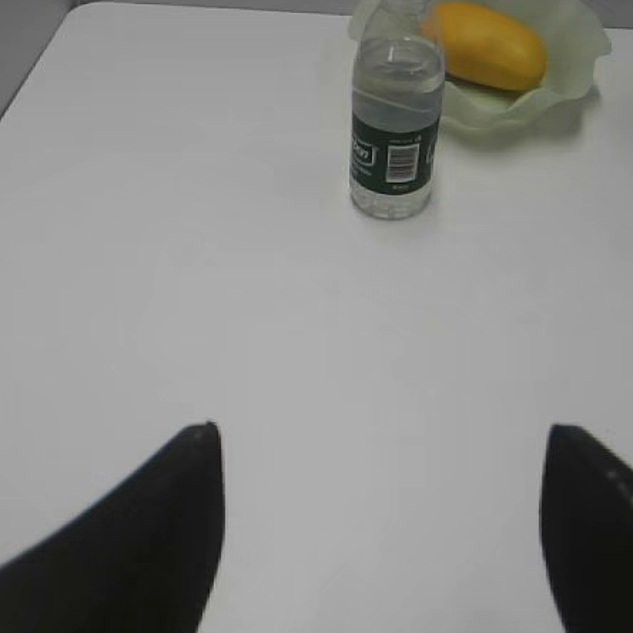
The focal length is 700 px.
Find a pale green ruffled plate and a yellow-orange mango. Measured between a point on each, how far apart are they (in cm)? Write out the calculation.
Pale green ruffled plate: pixel (572, 70), depth: about 59.3 cm
Yellow-orange mango: pixel (486, 44), depth: about 58.0 cm
Difference across the image: about 7.6 cm
Depth difference = 59.3 - 58.0 = 1.3 cm
Distance = sqrt(difference across the image^2 + depth difference^2) = sqrt(7.6^2 + 1.3^2) = 7.7 cm
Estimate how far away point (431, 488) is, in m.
0.37
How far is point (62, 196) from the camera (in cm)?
50.6
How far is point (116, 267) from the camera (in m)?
0.46
